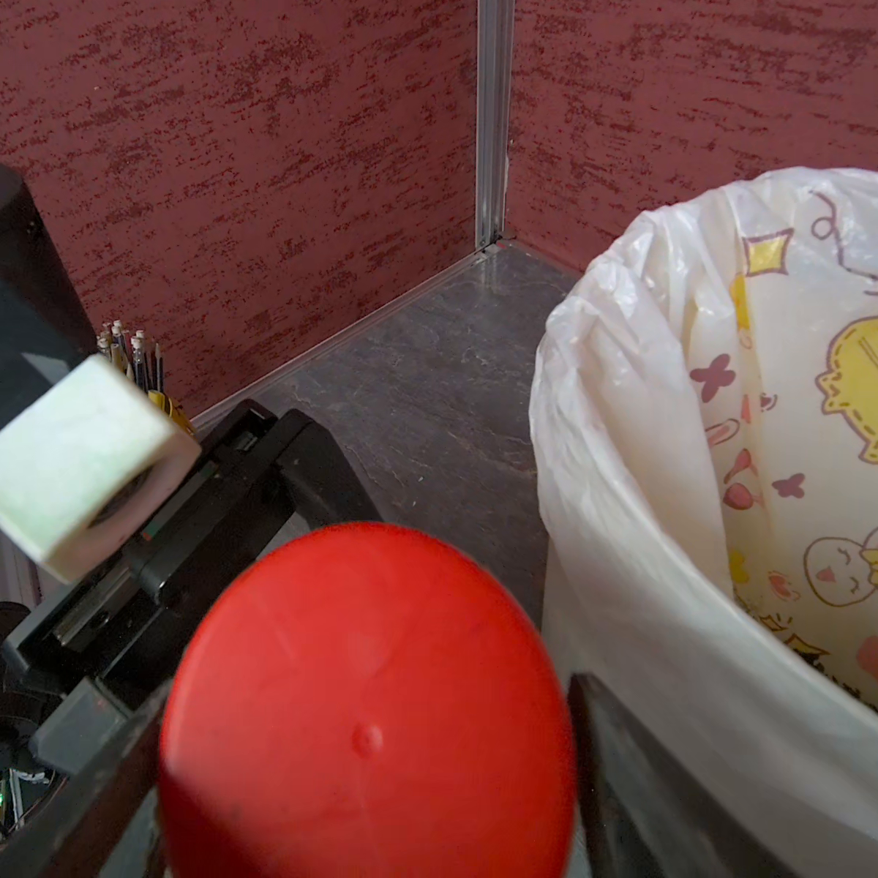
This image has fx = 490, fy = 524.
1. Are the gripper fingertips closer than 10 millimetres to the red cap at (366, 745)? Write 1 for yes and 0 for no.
0
